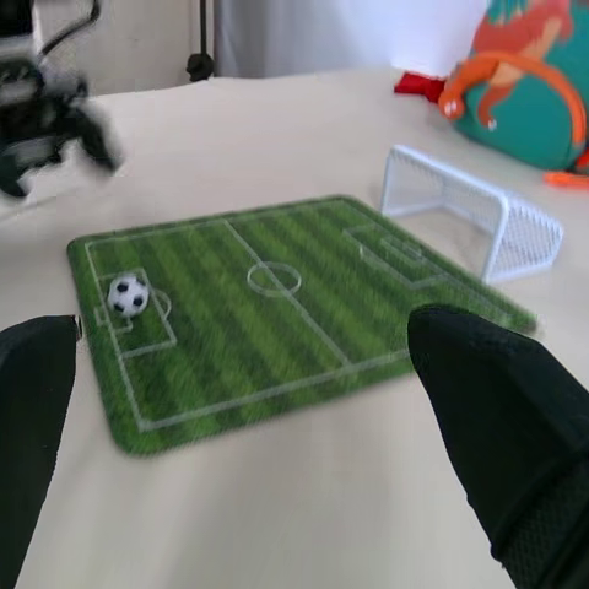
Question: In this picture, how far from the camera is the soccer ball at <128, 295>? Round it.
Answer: Looks like 26 centimetres.

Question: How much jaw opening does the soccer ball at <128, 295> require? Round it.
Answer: Somewhere near 2 centimetres.

